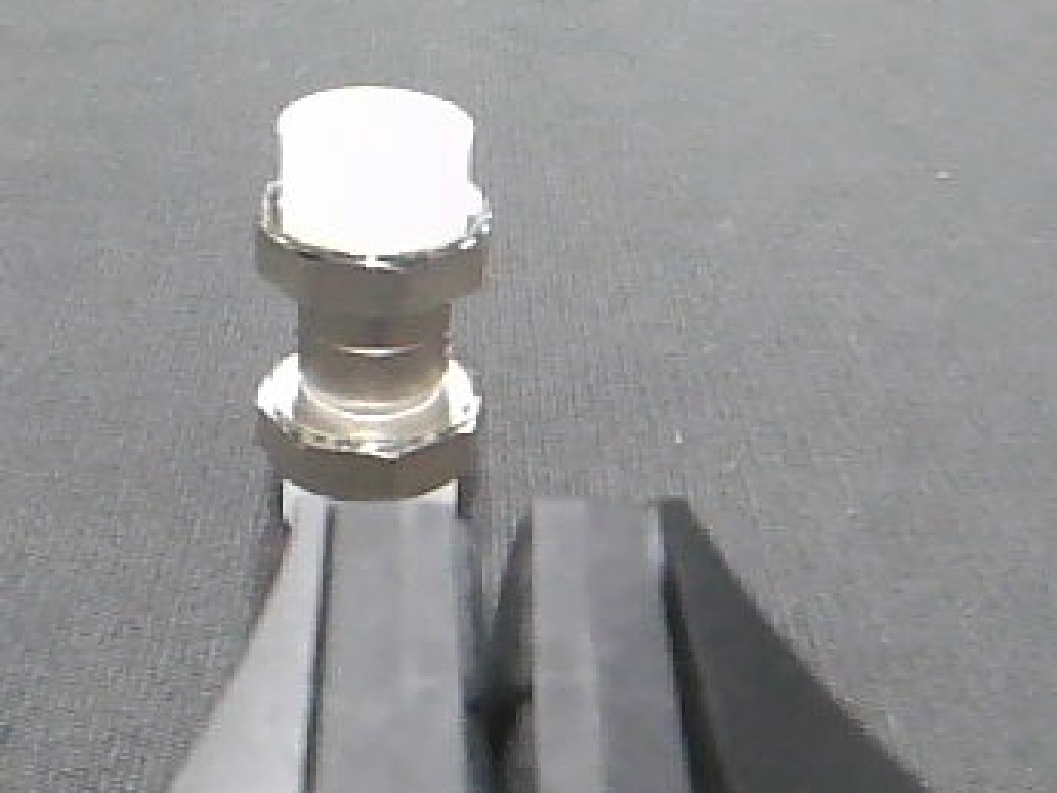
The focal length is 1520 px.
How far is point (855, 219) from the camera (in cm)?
51.0
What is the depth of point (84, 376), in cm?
40.4
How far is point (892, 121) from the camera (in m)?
0.593
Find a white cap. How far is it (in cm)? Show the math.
Position in the image: (373, 155)
Opposite edges: (281, 170), (468, 170)
Span in pixels = 468 - 281 = 187 px
Physical span ≈ 3.6 cm
Depth = focal length * physical span / span in pixels = 1520 * 3.6 / 187 = 29.3 cm
